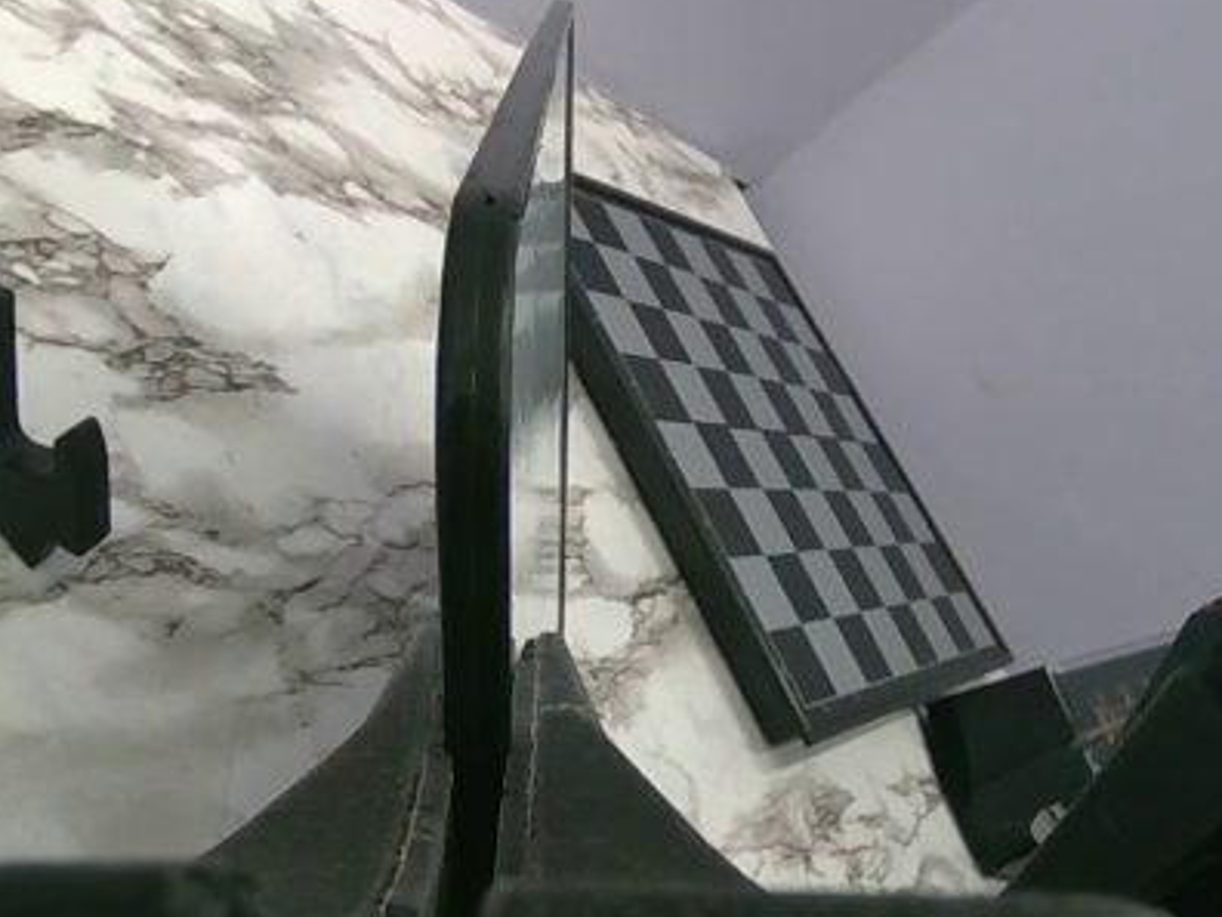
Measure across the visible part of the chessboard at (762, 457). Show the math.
Physical size ~ 31.2 cm
Opposite edges: (624, 195), (894, 708)
Size in pixels = sqrt((894 - 624)**2 + (708 - 195)**2) = 580 px
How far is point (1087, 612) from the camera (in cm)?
80.1
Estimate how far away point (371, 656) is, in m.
0.36
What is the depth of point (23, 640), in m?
0.28
